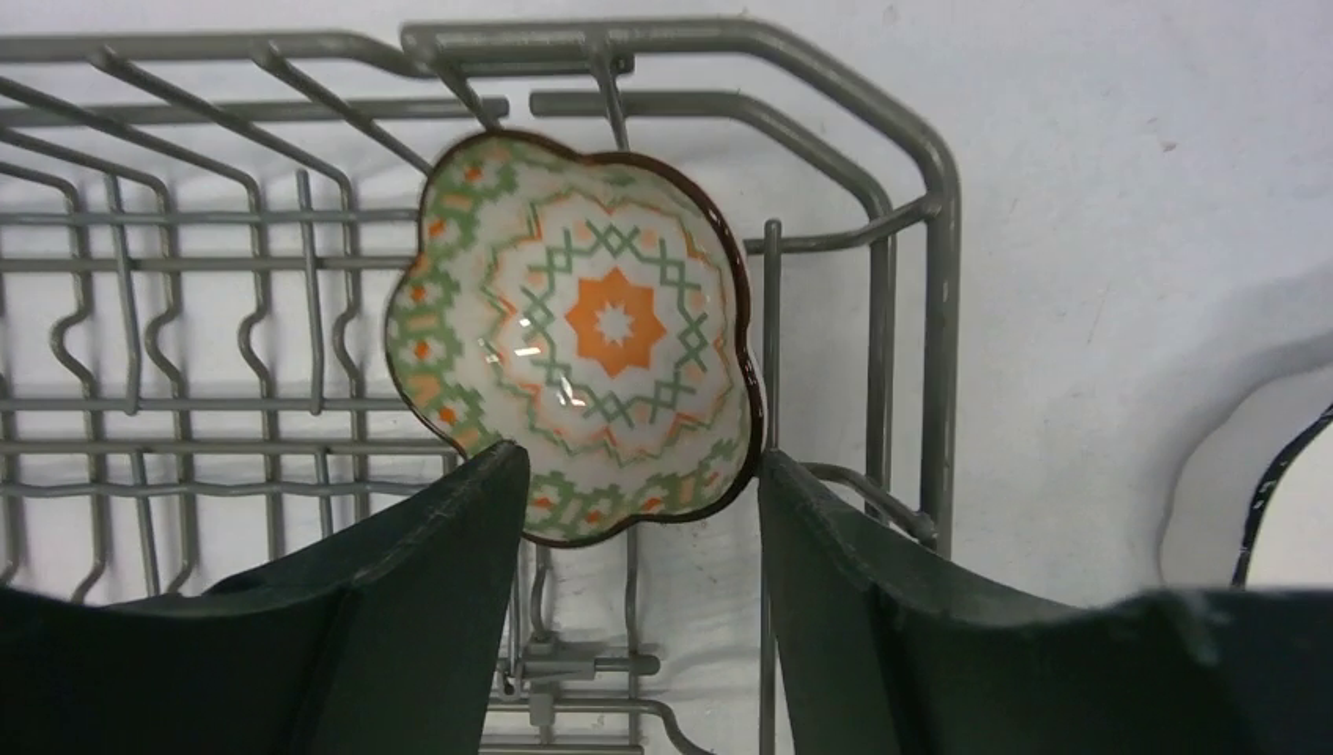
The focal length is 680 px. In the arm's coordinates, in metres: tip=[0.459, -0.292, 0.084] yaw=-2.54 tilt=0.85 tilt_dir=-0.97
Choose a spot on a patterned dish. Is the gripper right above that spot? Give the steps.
Patterned dish: at (566, 321)
Where the gripper would land: (639, 463)
Error right in the image: about -0.013 m
Error up in the image: about 0.030 m
Image right, in the arm's axes = (cos(yaw), sin(yaw)) = (cos(-2.54), sin(-2.54)) = (-0.824, -0.566)
Image up, in the arm's axes = (-sin(yaw), cos(yaw)) = (0.566, -0.824)
Move = error right * image right + error up * image up = -0.013 * (-0.824, -0.566) + 0.030 * (0.566, -0.824) = (0.028, -0.017) m
New position = tip + move = (0.459, -0.292) + (0.028, -0.017) = (0.487, -0.309) m
Distance to move = sqrt(0.028^2 + (-0.017)^2) = 0.033 m
Lined up (within 0.02 m)? 0.033 >= 0.02, so no
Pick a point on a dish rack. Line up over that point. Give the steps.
Dish rack: at (456, 54)
Where the gripper would land: (639, 463)
Error right in the image: about -0.030 m
Error up in the image: about 0.075 m
Image right, in the arm's axes = (cos(yaw), sin(yaw)) = (cos(-2.54), sin(-2.54)) = (-0.824, -0.566)
Image up, in the arm's axes = (-sin(yaw), cos(yaw)) = (0.566, -0.824)
Move = error right * image right + error up * image up = -0.030 * (-0.824, -0.566) + 0.075 * (0.566, -0.824) = (0.067, -0.045) m
New position = tip + move = (0.459, -0.292) + (0.067, -0.045) = (0.526, -0.337) m
Distance to move = sqrt(0.067^2 + (-0.045)^2) = 0.081 m
Lined up to begin with (within 0.02 m)? 0.081 >= 0.02, so no
